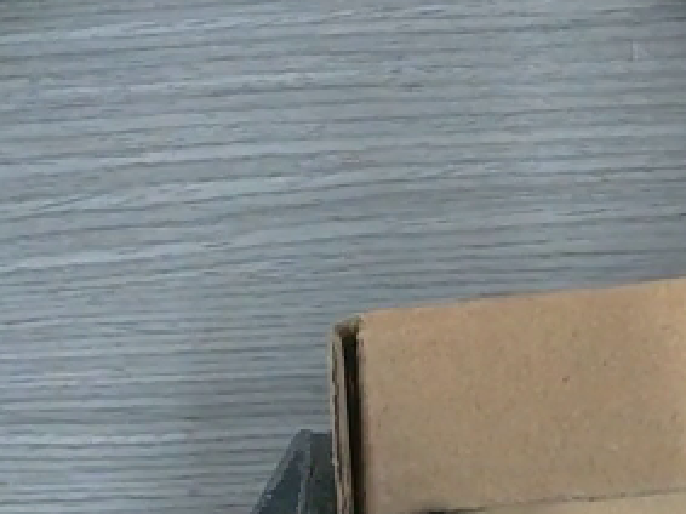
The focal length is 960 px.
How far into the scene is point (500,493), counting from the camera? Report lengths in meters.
0.095 m

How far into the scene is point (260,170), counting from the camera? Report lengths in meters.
0.199 m

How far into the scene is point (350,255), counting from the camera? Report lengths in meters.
0.193 m

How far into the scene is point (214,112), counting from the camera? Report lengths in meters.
0.203 m

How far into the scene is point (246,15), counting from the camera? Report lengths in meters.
0.209 m

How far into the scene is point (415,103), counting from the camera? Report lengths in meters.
0.201 m

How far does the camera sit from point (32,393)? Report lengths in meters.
0.189 m

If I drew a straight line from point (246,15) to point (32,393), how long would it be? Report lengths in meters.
0.090 m

